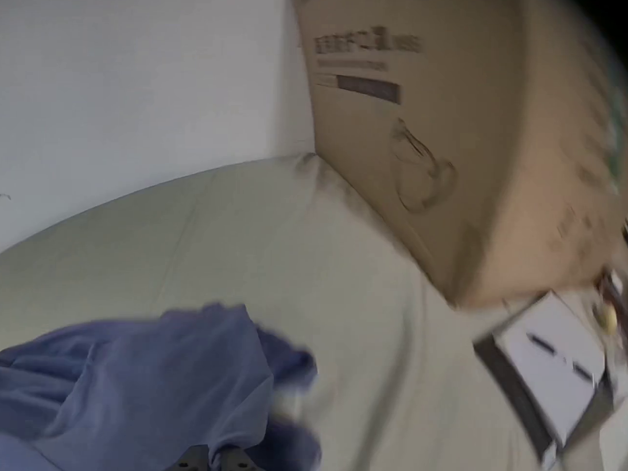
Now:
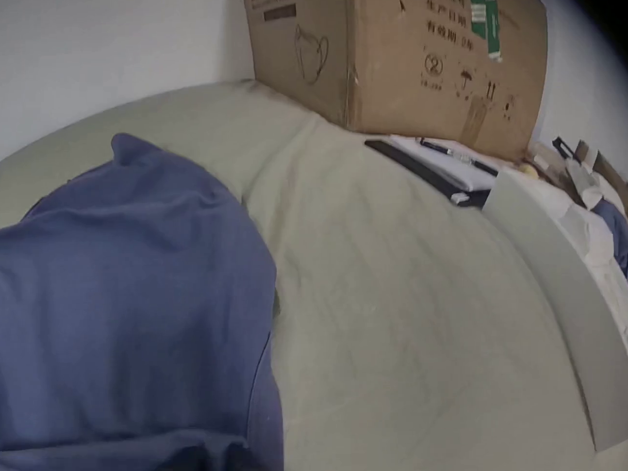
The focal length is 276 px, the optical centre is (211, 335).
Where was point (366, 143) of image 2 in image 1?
[477, 348]
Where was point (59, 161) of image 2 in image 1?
[92, 302]
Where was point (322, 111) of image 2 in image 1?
[419, 255]
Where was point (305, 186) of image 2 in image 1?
out of view
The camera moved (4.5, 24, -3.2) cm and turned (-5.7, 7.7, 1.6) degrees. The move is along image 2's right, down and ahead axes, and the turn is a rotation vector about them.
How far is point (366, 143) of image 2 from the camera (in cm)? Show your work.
Match in image 1: (477, 348)
Lens distortion: too large to triangulate
Estimated depth ≈ 27.1 cm
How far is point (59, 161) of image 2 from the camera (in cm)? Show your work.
Match in image 1: (92, 302)
Lens distortion: too large to triangulate
Estimated depth ≈ 39.7 cm
